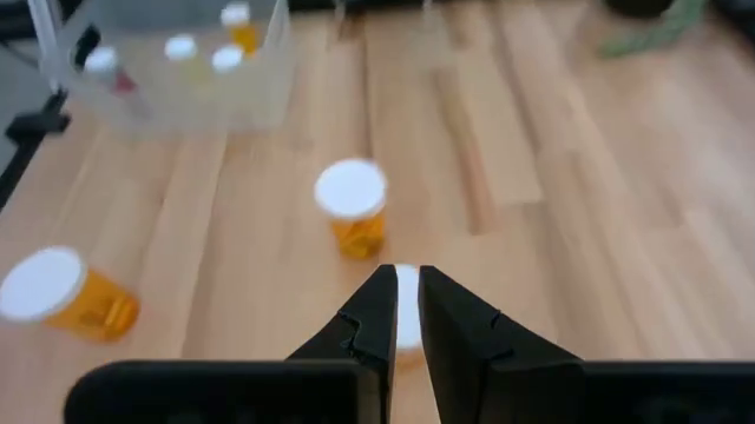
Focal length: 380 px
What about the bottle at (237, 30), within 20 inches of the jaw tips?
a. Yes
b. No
a.
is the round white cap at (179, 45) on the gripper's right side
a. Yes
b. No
b.
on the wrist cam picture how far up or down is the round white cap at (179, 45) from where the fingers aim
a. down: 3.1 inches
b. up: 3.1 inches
b.
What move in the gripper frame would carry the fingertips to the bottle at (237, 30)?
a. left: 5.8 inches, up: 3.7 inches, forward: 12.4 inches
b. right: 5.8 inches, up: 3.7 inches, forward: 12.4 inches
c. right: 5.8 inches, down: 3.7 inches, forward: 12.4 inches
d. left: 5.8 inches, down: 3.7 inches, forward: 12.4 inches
a.
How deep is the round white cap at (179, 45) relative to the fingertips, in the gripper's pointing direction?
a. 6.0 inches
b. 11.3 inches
b.
